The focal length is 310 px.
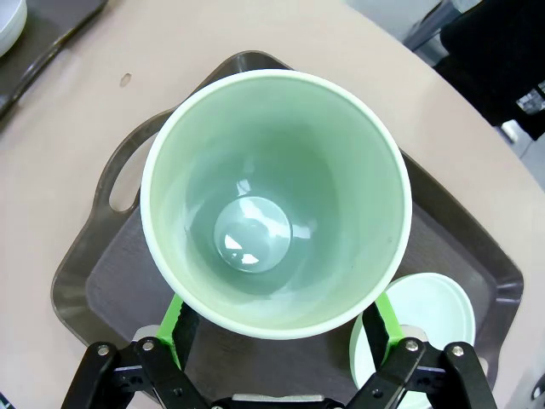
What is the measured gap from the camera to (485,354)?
25.0 cm

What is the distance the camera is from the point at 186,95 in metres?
0.266

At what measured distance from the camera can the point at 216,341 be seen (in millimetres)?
233

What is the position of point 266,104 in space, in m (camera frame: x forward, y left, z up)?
(0.109, 0.004, 0.039)

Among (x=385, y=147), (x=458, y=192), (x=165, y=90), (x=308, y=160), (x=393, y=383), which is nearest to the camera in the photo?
(x=393, y=383)

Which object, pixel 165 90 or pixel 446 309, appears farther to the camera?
pixel 165 90

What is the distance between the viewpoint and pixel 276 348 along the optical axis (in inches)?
9.35

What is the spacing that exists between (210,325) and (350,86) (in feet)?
0.851

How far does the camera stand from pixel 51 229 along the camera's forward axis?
230mm

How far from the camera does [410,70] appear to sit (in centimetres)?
30.7

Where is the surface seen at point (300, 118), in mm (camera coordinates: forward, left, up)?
(116, -9, 36)

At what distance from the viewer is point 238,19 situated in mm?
287

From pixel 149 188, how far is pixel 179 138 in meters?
0.022

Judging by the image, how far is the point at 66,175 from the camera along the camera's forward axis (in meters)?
0.240

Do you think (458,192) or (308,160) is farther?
(458,192)

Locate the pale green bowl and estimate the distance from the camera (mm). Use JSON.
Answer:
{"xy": [426, 311], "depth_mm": 229}

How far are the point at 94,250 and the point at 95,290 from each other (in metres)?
0.036

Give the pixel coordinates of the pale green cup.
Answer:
(272, 205)

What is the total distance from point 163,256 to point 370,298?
6.2 centimetres
